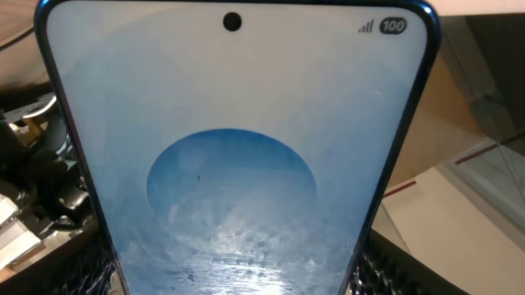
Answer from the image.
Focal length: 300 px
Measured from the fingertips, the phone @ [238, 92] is 5.2 cm away.
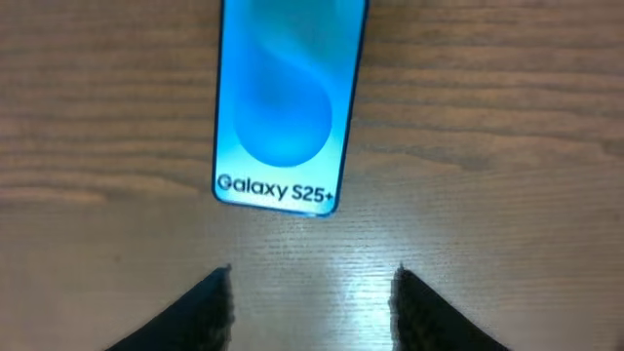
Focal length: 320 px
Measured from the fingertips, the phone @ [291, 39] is 12.5 cm away.
